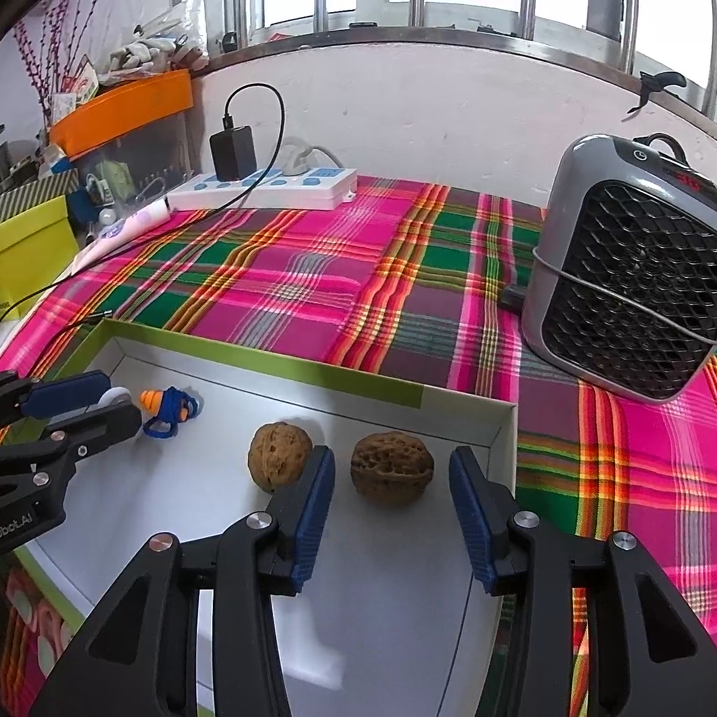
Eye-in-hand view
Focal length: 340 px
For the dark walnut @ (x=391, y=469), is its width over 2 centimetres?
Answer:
yes
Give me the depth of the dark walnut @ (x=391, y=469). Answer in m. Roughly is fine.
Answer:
0.12 metres or so.
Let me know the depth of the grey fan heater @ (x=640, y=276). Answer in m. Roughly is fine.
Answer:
That's 0.12 metres.
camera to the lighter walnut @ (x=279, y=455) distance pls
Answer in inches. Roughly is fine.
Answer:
Close to 5 inches.
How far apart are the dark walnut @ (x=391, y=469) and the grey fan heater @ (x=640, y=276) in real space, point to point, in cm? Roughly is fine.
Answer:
Straight line: 14 centimetres.
